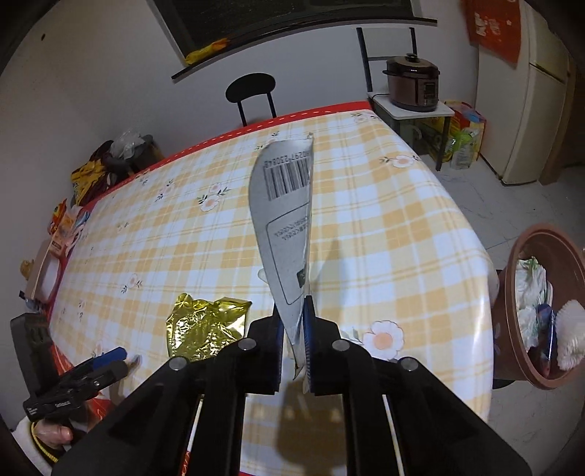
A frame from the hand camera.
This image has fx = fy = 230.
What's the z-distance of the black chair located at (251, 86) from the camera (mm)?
804 mm

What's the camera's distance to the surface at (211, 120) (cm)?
116.4 cm

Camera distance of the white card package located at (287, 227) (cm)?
9.1 cm

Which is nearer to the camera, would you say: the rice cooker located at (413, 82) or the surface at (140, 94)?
the rice cooker located at (413, 82)

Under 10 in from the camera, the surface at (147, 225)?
no

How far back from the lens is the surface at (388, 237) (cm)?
22.9 cm

